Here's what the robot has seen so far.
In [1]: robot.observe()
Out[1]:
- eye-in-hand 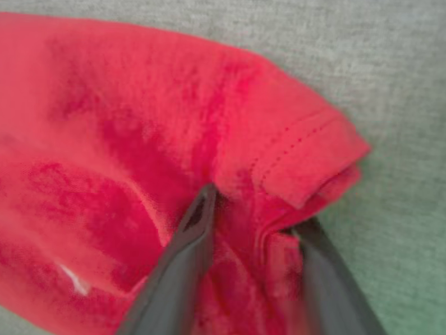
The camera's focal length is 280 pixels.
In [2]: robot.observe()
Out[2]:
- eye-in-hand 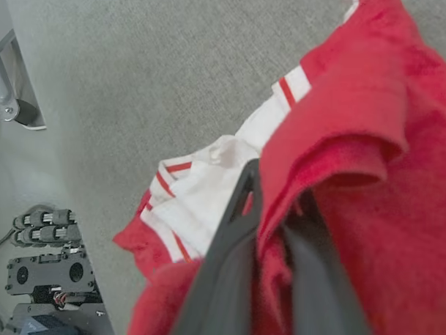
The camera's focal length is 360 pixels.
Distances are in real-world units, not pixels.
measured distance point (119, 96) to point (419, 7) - 19.6 centimetres
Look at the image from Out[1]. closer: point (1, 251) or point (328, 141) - point (328, 141)
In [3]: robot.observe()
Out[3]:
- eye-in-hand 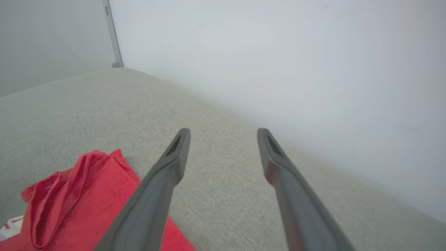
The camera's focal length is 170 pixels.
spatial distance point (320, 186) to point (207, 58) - 53.8 centimetres
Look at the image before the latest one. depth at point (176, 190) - 19.3 centimetres
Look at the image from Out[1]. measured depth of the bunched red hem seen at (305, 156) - 7.7 centimetres
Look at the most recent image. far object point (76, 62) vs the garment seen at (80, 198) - point (76, 62)
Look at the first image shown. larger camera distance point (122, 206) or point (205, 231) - point (122, 206)
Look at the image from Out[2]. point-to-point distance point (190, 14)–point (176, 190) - 11.7 centimetres
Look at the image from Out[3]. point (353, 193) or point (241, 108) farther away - point (241, 108)
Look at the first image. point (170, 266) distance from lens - 7.4 centimetres
